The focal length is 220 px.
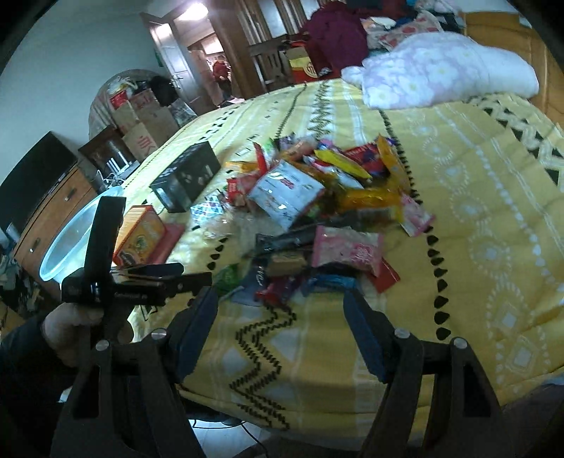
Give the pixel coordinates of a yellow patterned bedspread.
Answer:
(476, 211)

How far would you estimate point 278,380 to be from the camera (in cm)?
17.8

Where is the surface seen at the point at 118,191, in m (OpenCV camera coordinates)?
(-0.416, -0.110, 0.434)

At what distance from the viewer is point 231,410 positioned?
18.2cm

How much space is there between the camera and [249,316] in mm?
248

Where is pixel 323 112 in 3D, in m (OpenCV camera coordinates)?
(0.148, -0.424, 0.655)

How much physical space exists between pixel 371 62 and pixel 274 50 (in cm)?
132.4

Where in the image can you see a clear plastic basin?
(71, 240)

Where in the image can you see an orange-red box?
[141, 236]

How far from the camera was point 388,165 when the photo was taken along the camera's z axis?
28.8 cm

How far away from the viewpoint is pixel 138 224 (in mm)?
342

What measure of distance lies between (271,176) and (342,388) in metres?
0.282

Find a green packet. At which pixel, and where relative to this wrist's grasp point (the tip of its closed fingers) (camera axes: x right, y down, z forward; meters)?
[228,276], offset (-0.069, 0.019, 0.148)

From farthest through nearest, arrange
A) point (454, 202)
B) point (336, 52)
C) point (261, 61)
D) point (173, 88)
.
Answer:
point (173, 88) → point (261, 61) → point (336, 52) → point (454, 202)

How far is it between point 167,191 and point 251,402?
0.439m

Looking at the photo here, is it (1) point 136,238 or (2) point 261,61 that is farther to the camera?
(2) point 261,61

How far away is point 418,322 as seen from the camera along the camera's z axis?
0.572 feet

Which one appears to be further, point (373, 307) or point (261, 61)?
point (261, 61)

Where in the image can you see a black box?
(187, 180)

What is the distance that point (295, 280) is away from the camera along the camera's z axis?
24.9 cm

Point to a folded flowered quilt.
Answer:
(448, 70)

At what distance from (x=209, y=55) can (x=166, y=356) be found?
5443 mm

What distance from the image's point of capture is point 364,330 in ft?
0.269
